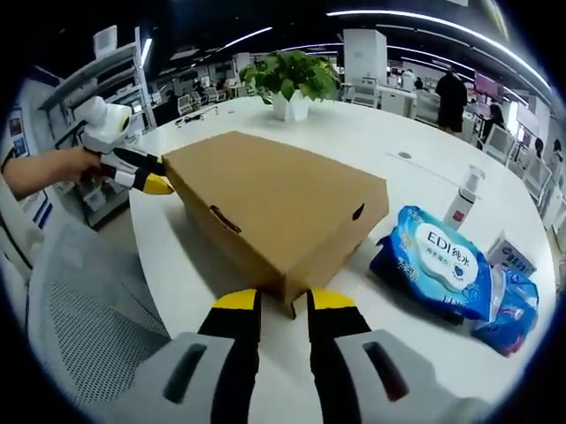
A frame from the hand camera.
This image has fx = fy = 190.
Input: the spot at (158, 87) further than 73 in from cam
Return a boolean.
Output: true
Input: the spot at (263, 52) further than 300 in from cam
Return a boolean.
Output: false
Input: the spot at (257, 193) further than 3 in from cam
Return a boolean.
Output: true
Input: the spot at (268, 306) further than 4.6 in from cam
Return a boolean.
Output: true
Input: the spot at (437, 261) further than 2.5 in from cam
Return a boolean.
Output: true
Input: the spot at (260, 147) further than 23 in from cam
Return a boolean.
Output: false
